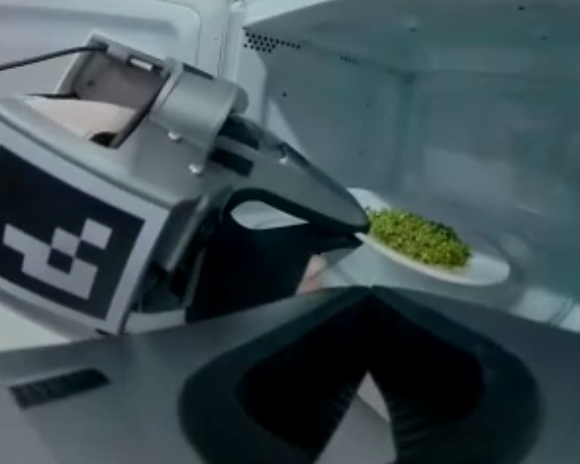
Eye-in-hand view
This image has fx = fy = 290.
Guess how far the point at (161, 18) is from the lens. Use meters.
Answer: Roughly 0.186 meters from the viewpoint.
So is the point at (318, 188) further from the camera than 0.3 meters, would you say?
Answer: No
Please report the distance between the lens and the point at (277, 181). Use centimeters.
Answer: Around 14.5 centimeters.
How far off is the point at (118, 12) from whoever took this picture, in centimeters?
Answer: Somewhere near 17.1 centimeters.
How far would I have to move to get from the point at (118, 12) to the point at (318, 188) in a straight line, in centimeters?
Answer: Best guess: 19.5 centimeters.
